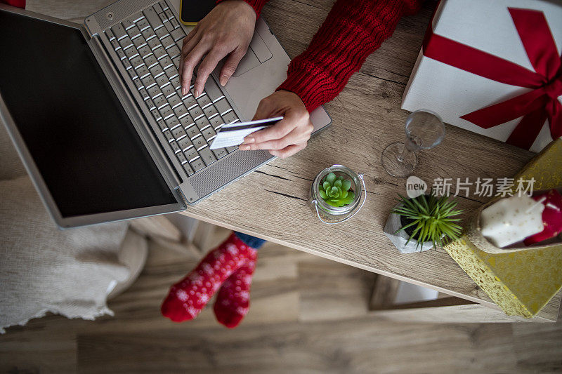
**Which is farther out, the wine glass or the credit card?**
The wine glass

**Find the depth of the white planter. No need to be exact. Spell it out.**
Sixty-five centimetres

**Need the farther of the white candle at (511, 220) and the spot at (300, 1) from the camera.**
The spot at (300, 1)

**distance from camera to the red sock at (206, 279)? No need to be exact. Spell it out.**
One hundred eleven centimetres

**Say the depth of the glass jar. No need to be exact. Spell it out.**
Sixty-six centimetres

**What depth does the camera see the spot at (530, 302) at? No need to be exact. Spell it out.**
Sixty-four centimetres

